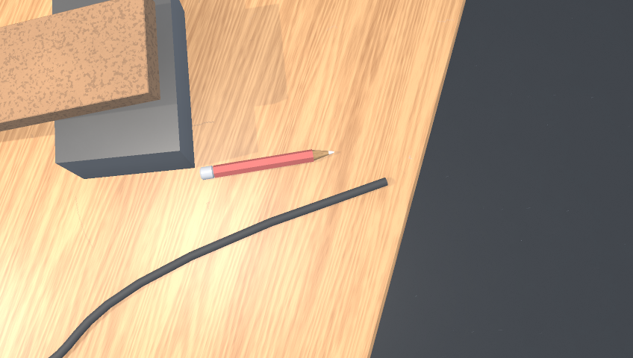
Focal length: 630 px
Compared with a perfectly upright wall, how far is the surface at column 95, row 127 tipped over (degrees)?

90 degrees.

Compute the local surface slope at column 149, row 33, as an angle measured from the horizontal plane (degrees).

75 degrees.

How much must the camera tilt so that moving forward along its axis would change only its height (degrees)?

12 degrees.

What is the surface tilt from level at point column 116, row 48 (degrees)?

15 degrees.

